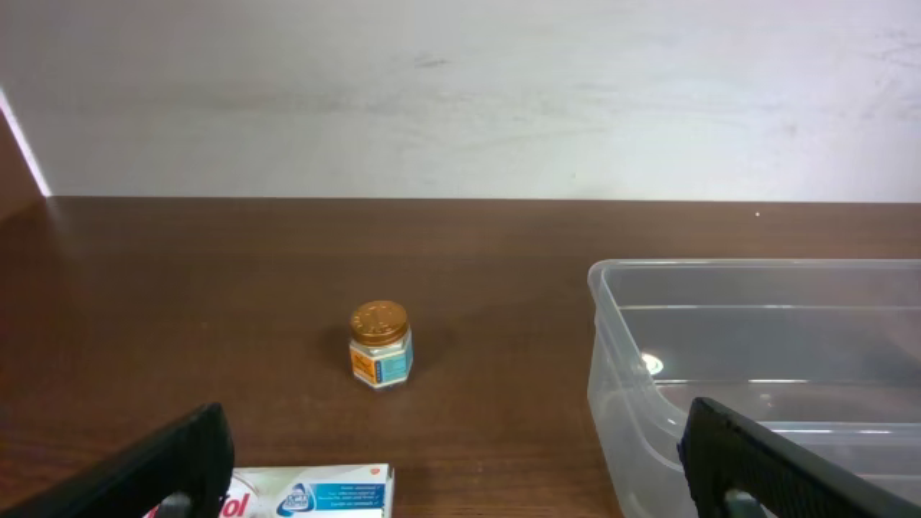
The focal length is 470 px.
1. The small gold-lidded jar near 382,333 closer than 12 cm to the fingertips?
no
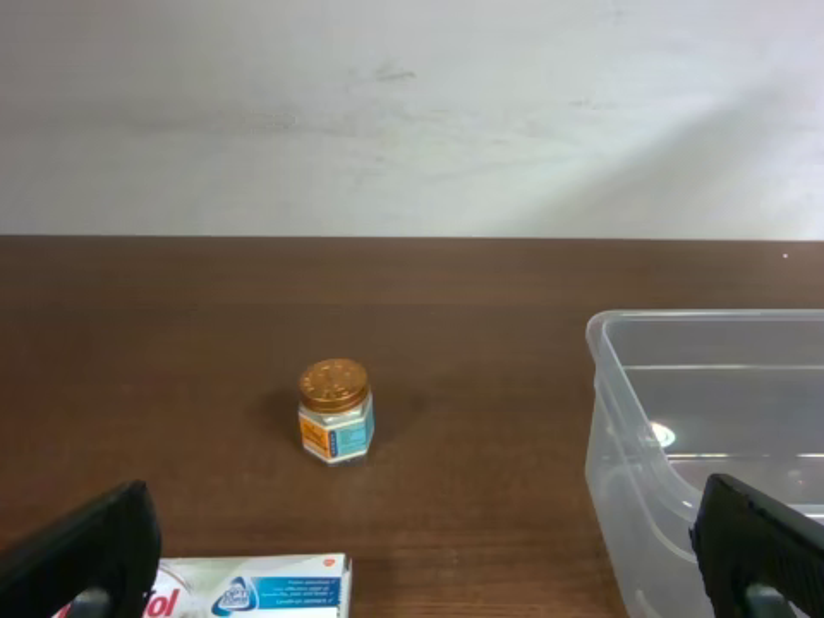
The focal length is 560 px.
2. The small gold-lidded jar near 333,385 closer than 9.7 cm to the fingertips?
no
